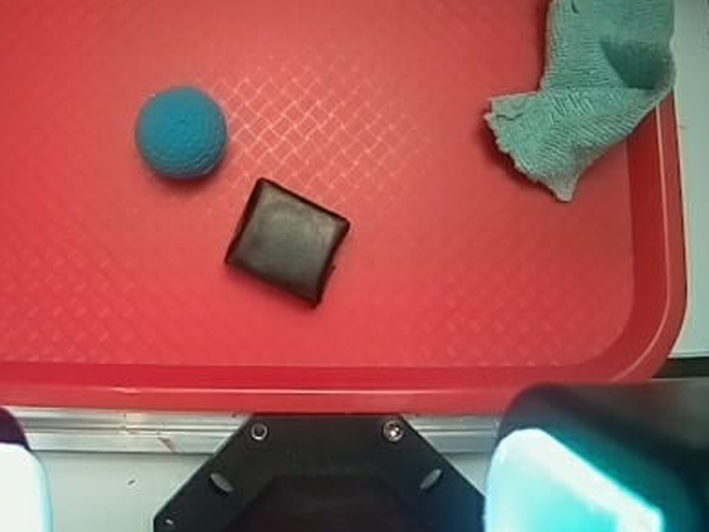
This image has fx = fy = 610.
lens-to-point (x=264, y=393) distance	27.6 centimeters
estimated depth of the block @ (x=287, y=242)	26.8 centimeters
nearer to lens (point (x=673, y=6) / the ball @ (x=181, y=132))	The ball @ (x=181, y=132)
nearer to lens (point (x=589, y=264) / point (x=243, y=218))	Point (x=243, y=218)
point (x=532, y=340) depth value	30.9 centimeters
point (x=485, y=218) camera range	30.8 centimeters
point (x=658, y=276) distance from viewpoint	31.0 centimeters
